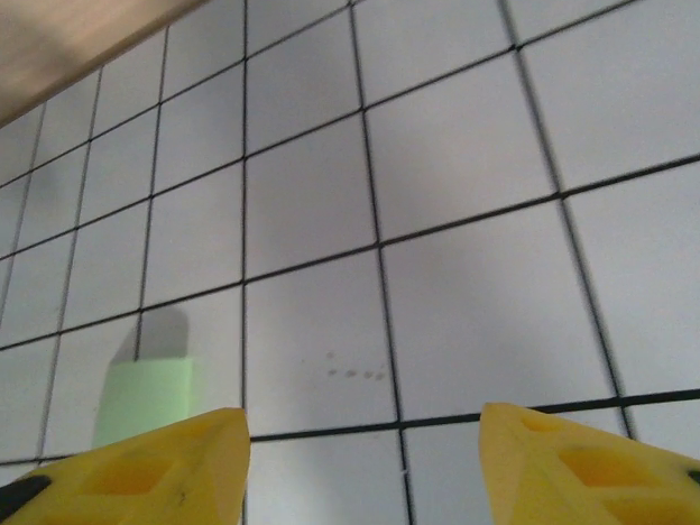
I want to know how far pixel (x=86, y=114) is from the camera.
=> ~470mm.
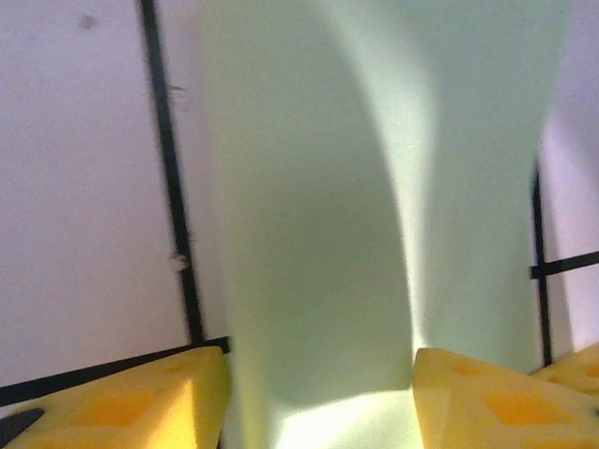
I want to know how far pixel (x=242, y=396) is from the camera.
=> ~94mm.
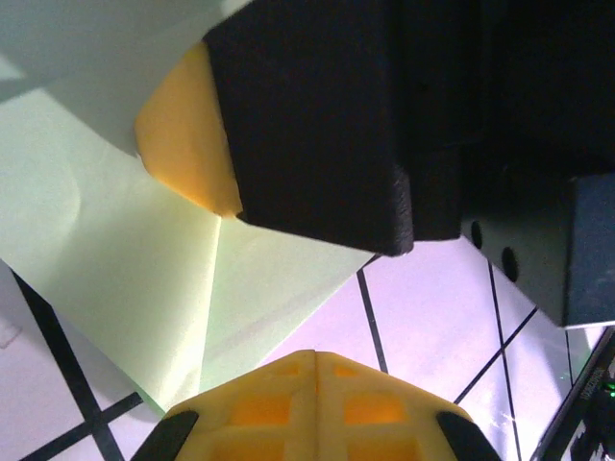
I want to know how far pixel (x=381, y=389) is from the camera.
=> ~72mm.
